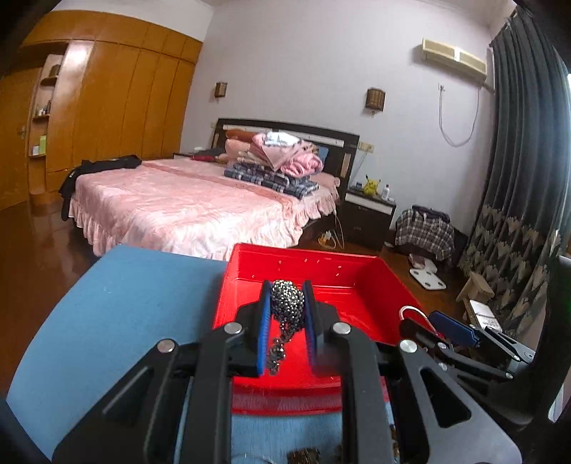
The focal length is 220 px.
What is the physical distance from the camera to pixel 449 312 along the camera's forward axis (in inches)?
45.86

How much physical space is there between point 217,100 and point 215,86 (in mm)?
282

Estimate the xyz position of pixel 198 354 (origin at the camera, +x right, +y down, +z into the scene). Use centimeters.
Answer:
(-2.9, 3.9, 6.0)

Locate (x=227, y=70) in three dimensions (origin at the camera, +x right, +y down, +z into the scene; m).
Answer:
(-0.896, -2.437, 2.503)

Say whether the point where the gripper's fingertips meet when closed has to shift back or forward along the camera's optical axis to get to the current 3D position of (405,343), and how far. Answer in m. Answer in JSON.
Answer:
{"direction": "back", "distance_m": 0.067}

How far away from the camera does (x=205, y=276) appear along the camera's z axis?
1.127 feet

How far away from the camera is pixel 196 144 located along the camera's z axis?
304.6cm

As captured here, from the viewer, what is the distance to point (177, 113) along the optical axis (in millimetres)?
2883

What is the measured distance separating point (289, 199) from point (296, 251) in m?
0.95

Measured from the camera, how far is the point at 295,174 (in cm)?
129.3

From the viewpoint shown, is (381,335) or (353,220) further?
(353,220)

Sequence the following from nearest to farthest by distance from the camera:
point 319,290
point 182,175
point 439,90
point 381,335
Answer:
point 381,335
point 319,290
point 182,175
point 439,90

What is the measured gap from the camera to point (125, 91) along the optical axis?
6.140 ft

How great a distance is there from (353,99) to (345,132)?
1.399ft

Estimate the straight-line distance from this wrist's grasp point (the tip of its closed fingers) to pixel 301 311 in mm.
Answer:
31

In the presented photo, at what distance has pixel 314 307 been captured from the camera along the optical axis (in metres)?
0.09

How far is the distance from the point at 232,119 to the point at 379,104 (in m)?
1.90

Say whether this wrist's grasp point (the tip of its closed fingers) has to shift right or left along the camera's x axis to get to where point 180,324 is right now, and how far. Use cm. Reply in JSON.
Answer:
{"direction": "left", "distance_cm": 13.4}

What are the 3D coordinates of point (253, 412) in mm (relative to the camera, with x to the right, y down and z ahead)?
(-29, 154, 143)

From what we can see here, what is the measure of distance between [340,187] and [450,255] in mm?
1374

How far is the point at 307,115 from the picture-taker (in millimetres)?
2277

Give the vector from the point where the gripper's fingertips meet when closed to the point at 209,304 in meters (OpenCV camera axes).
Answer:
(-0.109, 0.063, 0.153)

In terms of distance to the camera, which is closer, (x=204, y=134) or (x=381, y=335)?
(x=381, y=335)

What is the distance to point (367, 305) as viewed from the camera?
33.8cm

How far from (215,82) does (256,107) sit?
3.206 ft

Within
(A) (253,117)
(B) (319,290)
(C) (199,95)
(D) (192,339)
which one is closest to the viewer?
(D) (192,339)

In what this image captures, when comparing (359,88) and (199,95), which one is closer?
(359,88)
